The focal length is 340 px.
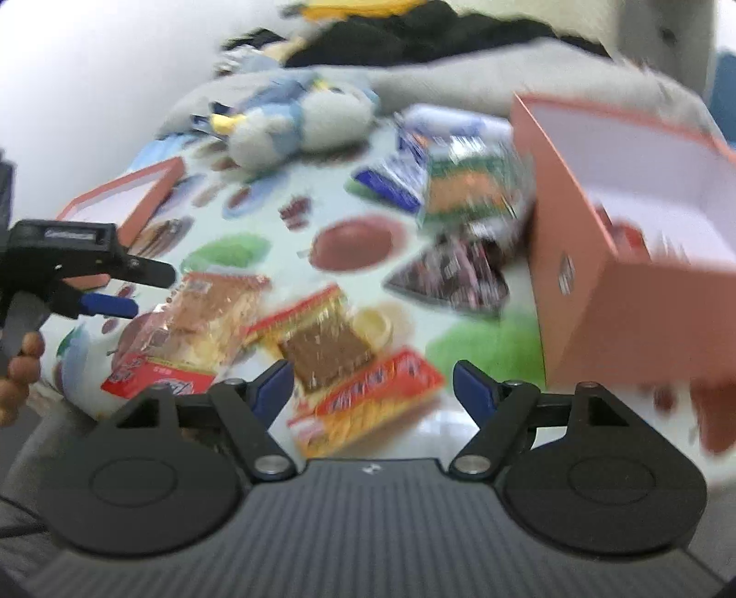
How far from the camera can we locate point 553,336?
0.204 metres

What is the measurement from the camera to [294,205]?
1.338ft

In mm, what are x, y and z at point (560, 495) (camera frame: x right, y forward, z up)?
(32, 43, -35)

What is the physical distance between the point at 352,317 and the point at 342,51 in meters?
0.707

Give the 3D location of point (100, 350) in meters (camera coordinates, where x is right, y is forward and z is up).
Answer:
(-0.285, 0.265, -0.067)

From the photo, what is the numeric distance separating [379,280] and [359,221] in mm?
95

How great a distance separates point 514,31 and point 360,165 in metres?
0.663

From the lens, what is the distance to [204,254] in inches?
14.06

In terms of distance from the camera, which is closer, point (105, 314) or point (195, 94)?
point (105, 314)

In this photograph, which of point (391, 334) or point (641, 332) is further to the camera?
point (391, 334)

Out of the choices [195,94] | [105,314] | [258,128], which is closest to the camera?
[105,314]

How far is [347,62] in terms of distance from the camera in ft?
2.211

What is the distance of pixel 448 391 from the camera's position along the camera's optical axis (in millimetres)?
215

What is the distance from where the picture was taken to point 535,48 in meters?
0.624

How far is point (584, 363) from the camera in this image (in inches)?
7.17

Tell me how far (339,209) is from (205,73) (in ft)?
5.635

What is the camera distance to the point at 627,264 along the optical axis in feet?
0.406
